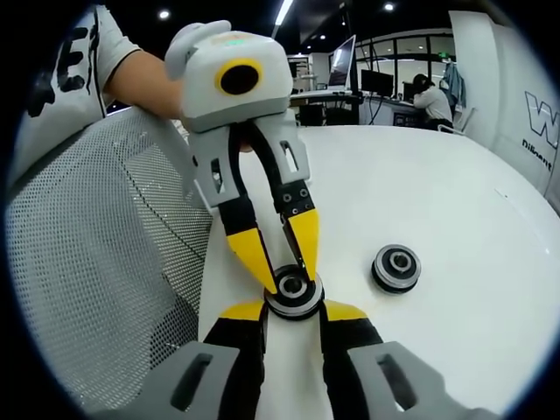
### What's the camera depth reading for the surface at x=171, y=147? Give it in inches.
~8.6 inches.

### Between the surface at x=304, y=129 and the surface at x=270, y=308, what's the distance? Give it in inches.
~20.6 inches.

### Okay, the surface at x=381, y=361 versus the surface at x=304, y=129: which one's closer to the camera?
The surface at x=381, y=361.

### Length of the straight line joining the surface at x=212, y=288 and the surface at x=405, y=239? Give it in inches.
~7.7 inches.

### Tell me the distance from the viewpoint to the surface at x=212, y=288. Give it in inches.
~5.7 inches.

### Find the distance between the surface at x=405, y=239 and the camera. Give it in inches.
~6.5 inches.

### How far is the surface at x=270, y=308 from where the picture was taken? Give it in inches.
~4.8 inches.

